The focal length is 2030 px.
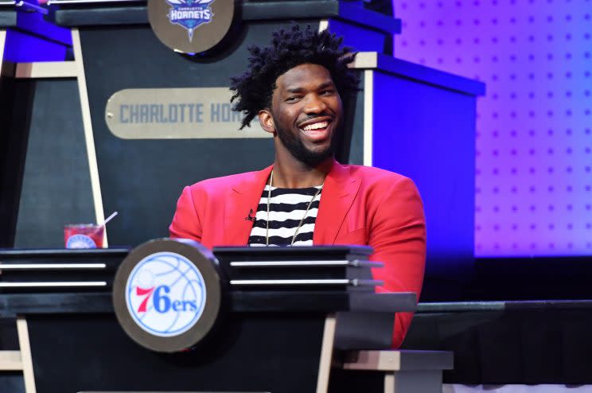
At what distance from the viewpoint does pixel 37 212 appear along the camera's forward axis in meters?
6.13

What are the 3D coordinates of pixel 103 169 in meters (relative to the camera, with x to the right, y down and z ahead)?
(-0.56, -0.08, 5.96)

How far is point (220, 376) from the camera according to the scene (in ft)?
10.1

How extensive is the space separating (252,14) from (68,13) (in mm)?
592

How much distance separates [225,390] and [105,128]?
296 centimetres

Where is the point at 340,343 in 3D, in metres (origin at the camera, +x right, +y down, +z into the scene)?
(0.07, 0.23, 3.17)

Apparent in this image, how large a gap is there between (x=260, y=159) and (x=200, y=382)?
2710mm

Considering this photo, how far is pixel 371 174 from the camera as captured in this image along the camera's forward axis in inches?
185

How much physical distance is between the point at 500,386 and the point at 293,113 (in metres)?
0.83

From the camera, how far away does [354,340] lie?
325cm

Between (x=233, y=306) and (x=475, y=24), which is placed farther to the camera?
(x=475, y=24)

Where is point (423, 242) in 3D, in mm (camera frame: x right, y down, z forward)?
(274, 98, 4363)

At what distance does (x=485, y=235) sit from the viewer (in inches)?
297

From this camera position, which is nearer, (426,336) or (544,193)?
(426,336)

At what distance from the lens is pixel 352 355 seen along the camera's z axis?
10.6 ft

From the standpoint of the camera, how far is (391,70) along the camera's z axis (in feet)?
18.5

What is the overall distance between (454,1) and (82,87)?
2182 mm

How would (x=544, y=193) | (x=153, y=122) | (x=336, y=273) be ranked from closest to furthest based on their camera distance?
(x=336, y=273) → (x=153, y=122) → (x=544, y=193)

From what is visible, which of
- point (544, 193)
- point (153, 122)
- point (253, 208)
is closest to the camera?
point (253, 208)

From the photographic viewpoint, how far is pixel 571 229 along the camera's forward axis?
7.48 meters

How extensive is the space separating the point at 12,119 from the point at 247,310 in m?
3.31

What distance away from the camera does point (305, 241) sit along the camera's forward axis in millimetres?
4594

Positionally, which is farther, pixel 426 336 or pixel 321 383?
pixel 426 336
